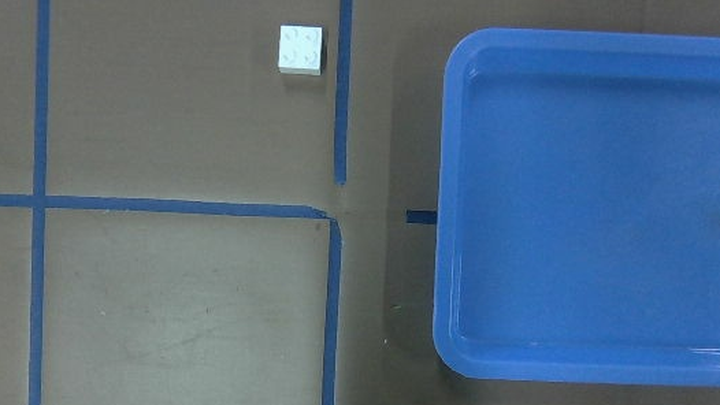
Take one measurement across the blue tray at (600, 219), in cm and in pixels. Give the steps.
Physical span ≈ 26.4 cm
Opposite edges: (597, 382), (606, 35)
Span in pixels = sqrt((606 - 597)^2 + (382 - 35)^2) = 347 px
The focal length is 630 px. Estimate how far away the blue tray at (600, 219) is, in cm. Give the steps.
Depth = focal length * physical span / span in pixels = 630 * 26.4 / 347 = 47.9 cm
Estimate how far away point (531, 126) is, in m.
0.508
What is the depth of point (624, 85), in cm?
50.6
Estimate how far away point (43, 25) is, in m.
0.511
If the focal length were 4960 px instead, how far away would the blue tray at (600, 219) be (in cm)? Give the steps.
Depth = focal length * physical span / span in pixels = 4960 * 26.4 / 347 = 377.4 cm
